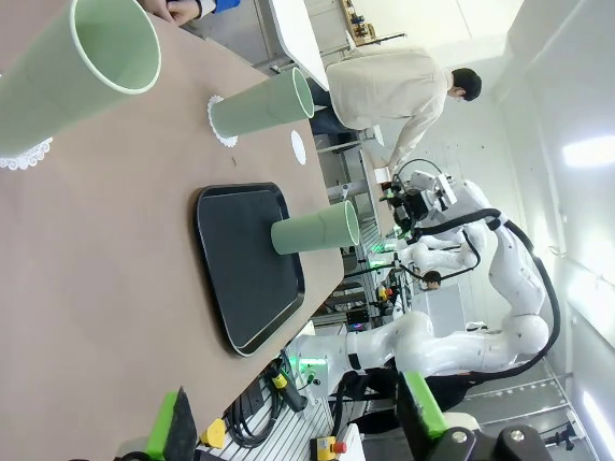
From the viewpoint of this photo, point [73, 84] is 7.5 inches away.
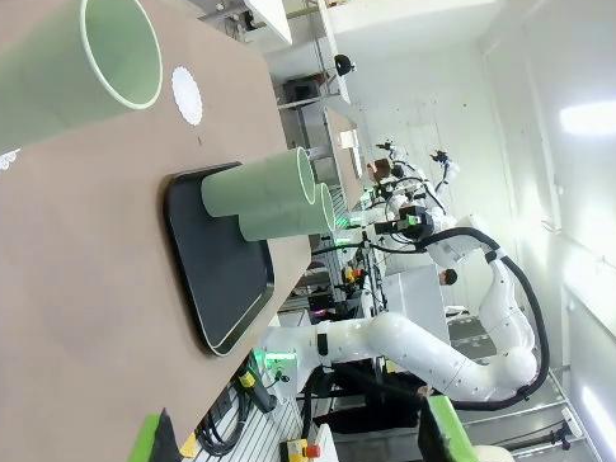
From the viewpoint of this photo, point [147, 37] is 10.9 inches away.
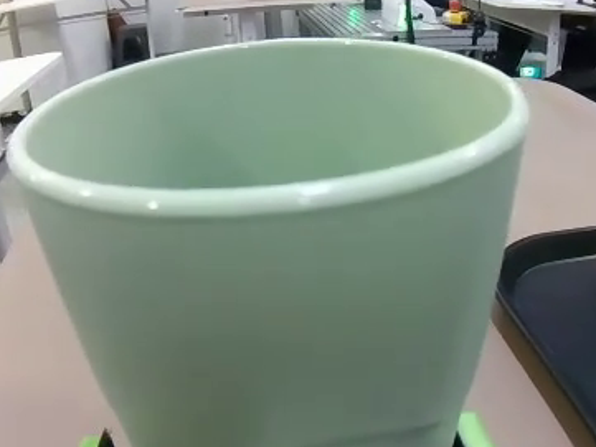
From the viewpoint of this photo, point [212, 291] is 2.4 inches away.
